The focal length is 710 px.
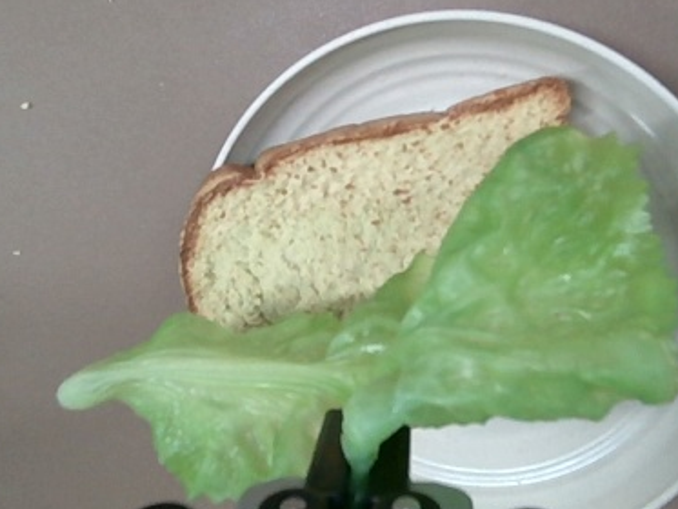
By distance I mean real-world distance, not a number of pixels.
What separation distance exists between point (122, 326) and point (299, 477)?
0.187 m

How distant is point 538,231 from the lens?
0.459 feet

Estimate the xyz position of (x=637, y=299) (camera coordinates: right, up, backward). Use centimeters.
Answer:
(6.2, -0.9, -14.1)

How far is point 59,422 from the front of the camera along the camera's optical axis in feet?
1.153

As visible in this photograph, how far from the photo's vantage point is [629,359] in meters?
0.143

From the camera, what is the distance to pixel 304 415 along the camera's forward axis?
6.17 inches

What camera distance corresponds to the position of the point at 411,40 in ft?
0.748

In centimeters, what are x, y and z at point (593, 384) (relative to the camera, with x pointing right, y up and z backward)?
(5.3, -2.7, -14.4)

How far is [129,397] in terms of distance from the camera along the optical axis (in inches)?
6.92

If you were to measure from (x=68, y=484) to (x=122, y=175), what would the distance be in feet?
0.520

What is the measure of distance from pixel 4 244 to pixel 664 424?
0.939 feet

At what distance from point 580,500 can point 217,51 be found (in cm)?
21.7

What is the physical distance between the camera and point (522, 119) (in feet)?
0.722

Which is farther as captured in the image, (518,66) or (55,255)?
(55,255)

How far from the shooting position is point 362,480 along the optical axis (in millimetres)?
139

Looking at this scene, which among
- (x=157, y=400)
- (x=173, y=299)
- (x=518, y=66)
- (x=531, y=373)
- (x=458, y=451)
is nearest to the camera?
(x=531, y=373)

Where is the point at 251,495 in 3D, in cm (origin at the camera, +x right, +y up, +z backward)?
(-1.5, -4.3, -13.4)

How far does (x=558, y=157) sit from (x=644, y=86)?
8.5 cm

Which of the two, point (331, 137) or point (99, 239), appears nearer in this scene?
point (331, 137)

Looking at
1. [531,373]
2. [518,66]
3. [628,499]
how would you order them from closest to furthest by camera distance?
[531,373], [518,66], [628,499]

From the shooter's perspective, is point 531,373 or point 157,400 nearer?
point 531,373

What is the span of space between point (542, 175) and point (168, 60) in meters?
0.189

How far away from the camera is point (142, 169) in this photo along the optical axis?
0.980 feet
